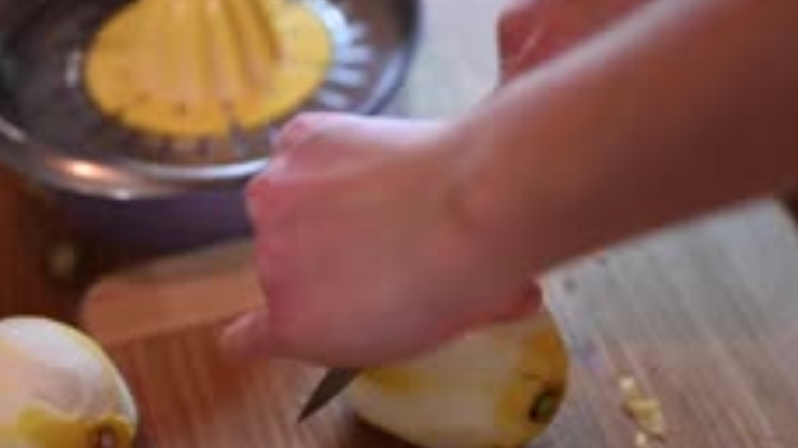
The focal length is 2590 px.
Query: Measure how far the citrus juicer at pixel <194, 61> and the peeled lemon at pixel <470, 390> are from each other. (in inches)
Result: 7.4
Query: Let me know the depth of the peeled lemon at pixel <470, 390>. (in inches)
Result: 30.5
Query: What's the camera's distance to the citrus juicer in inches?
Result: 35.2
